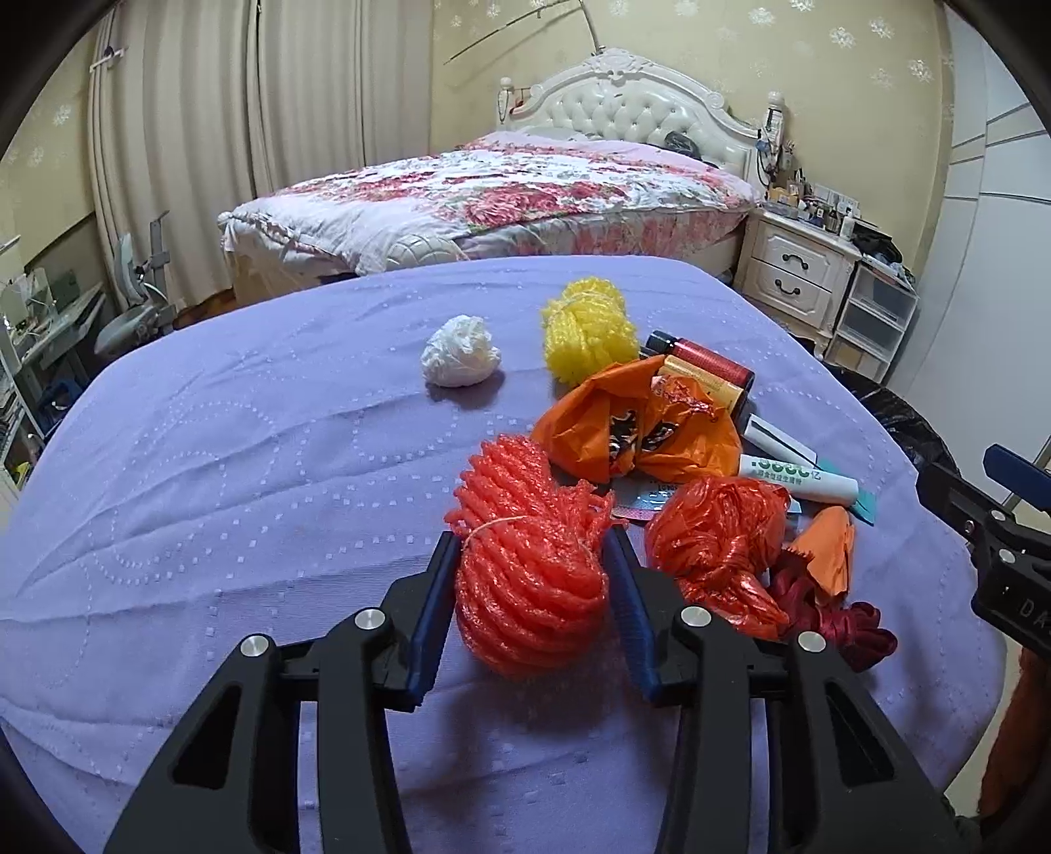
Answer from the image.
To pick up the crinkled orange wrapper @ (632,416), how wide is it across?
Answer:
approx. 0.04 metres
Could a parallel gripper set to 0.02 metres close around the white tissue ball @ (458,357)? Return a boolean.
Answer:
false
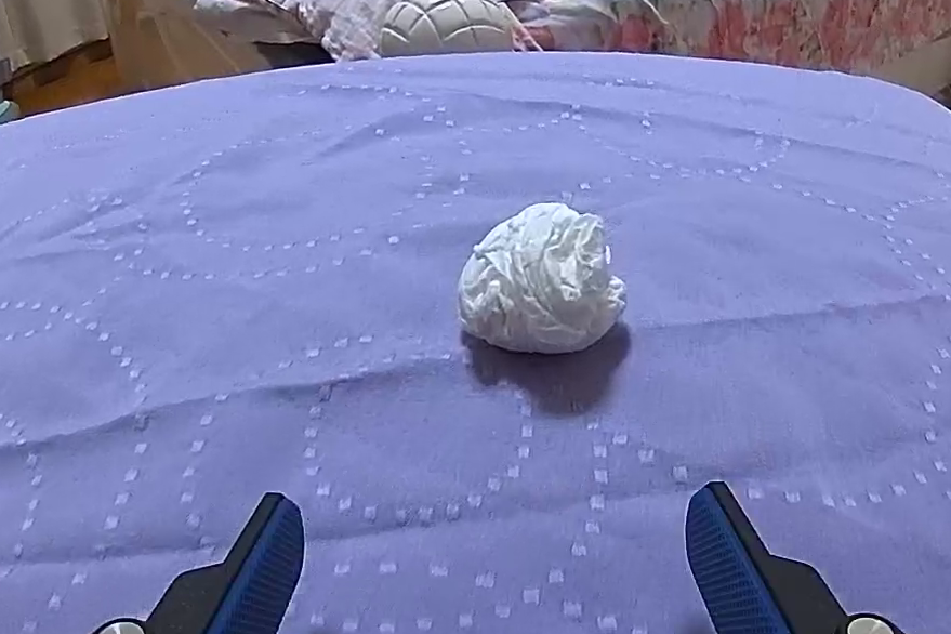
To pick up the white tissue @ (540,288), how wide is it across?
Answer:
approx. 0.04 metres
